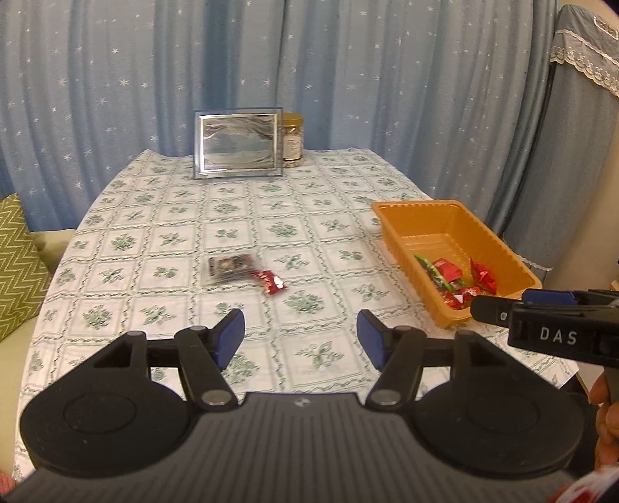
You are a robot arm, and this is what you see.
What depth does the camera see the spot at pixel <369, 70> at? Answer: Roughly 0.787 meters.
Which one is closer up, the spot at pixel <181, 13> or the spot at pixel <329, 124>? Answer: The spot at pixel <181, 13>.
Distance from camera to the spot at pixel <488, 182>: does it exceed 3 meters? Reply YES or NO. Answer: NO.
